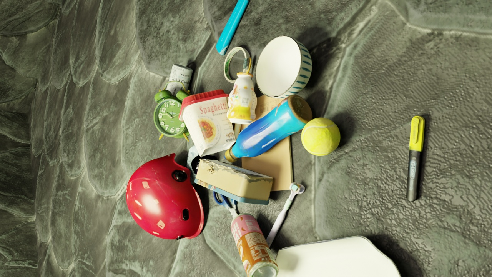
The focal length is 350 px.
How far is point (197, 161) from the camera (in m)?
0.85
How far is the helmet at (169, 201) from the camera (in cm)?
92.1
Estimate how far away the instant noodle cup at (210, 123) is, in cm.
81.5
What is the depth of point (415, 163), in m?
0.50
